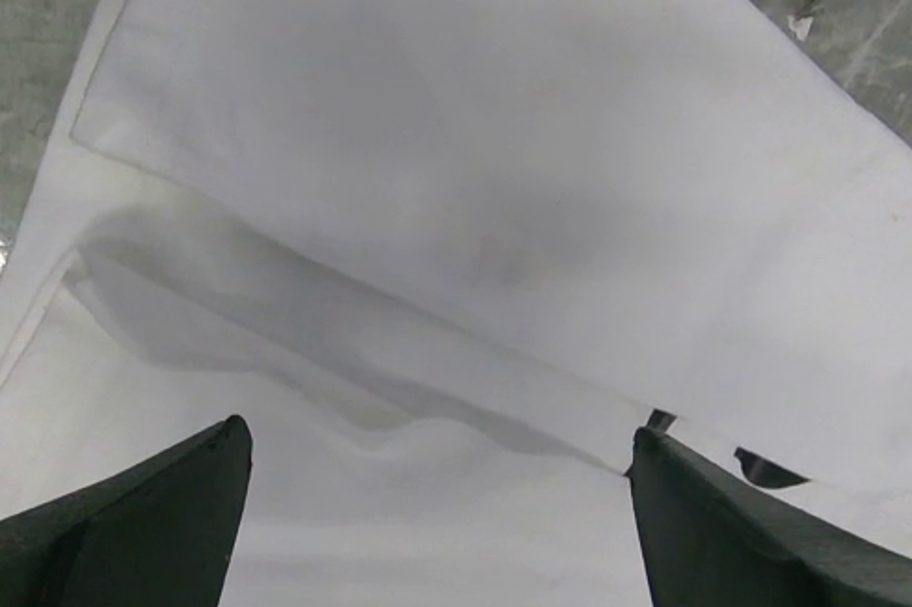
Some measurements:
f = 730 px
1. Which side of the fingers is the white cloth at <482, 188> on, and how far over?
It comes to 0.9 cm right.
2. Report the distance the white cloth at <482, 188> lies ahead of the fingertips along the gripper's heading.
I'd say 8.7 cm.
